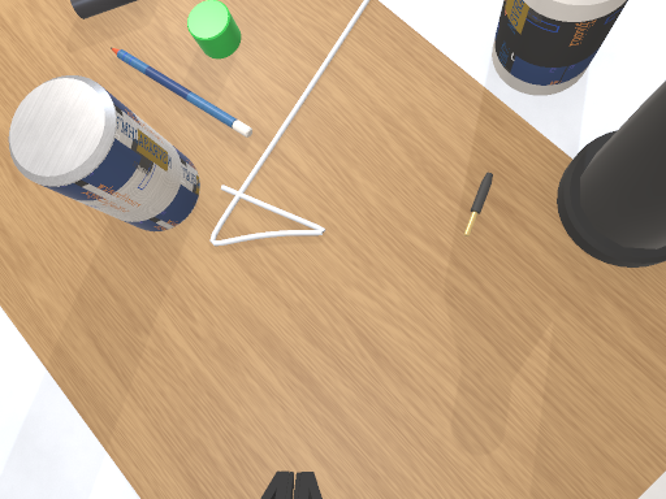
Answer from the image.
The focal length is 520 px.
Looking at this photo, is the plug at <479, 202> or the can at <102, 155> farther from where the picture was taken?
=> The plug, it's more distant.
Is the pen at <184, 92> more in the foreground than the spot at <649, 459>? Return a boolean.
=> False
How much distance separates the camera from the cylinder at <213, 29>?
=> That's 39.3 cm.
